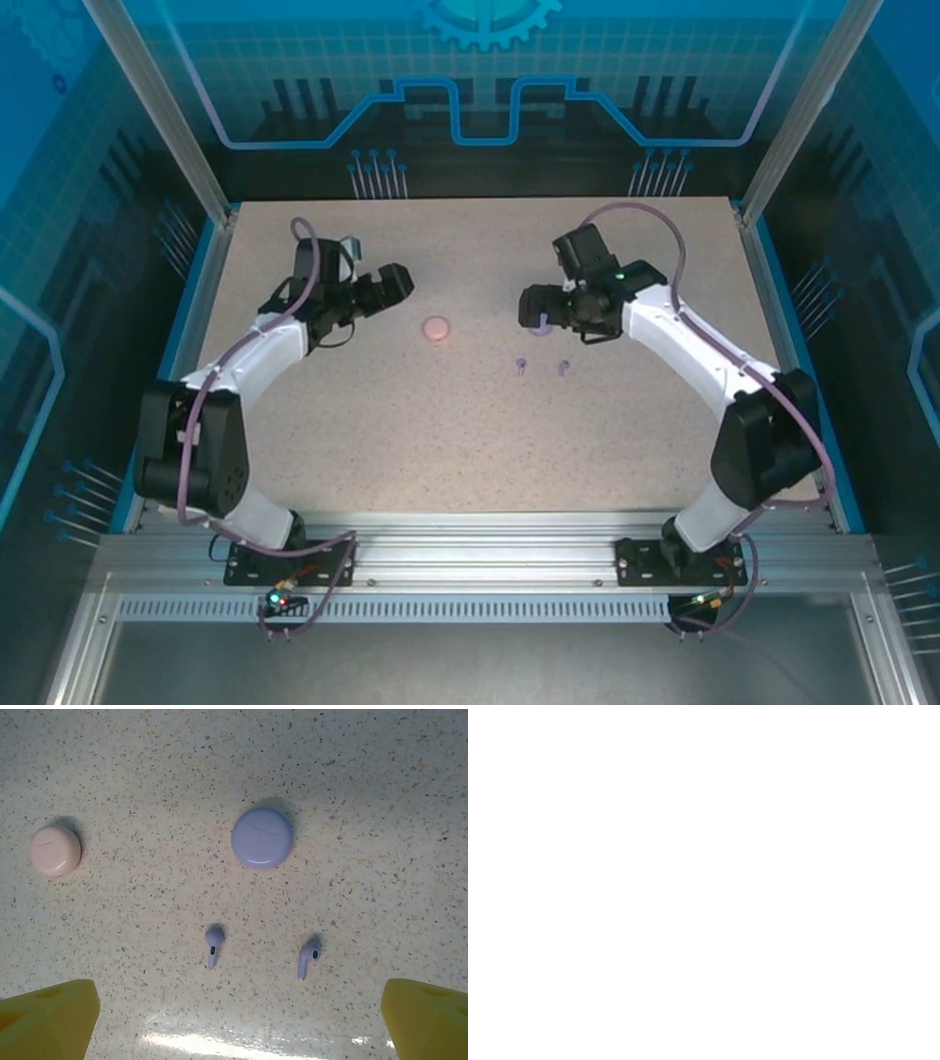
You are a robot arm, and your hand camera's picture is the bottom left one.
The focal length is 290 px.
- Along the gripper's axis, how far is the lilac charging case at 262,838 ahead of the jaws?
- 145mm
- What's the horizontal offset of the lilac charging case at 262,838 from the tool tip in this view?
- 19mm right
